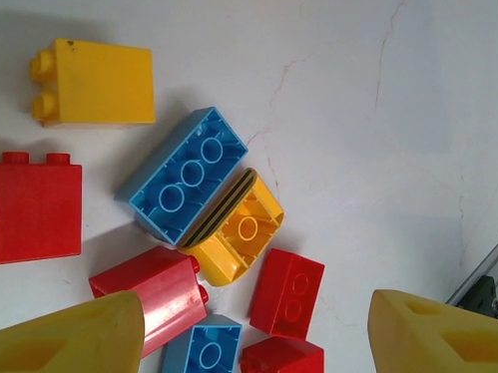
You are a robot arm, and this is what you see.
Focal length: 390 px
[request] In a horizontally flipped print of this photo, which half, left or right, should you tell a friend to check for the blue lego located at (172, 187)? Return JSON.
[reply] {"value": "right"}
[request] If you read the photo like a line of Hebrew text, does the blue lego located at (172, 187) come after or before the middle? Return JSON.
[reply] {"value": "after"}
